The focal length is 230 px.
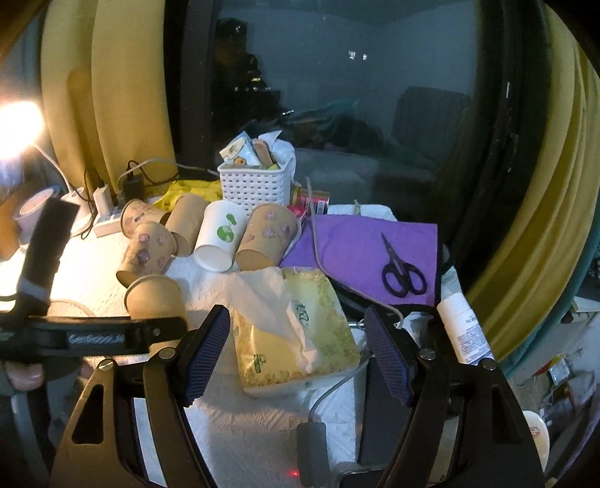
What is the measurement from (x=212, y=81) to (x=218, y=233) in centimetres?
31.6

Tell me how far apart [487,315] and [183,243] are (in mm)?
889

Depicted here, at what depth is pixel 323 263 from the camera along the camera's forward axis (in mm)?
288

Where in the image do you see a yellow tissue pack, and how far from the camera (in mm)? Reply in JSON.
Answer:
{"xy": [296, 330], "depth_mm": 166}

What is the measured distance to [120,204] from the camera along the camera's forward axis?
37.8 cm

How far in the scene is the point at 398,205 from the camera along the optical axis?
0.699 m

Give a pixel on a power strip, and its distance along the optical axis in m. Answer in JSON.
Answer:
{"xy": [109, 220], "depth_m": 0.347}

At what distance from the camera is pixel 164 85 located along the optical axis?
27.7 cm

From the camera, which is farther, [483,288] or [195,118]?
[483,288]

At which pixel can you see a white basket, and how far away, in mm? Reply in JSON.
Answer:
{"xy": [255, 187], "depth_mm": 322}

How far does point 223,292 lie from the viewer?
0.902 feet

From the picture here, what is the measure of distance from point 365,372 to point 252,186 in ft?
0.902

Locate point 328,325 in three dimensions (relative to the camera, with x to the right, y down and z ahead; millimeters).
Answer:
(27, 68, 189)

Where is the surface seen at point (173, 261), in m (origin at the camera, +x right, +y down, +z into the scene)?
(-0.186, 0.023, 0.314)

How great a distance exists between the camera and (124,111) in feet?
0.924

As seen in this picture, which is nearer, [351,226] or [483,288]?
[351,226]

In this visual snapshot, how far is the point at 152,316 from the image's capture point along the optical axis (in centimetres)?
17.2

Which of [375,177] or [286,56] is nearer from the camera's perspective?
[286,56]

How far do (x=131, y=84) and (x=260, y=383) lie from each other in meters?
0.478

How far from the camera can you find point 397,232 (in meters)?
0.322
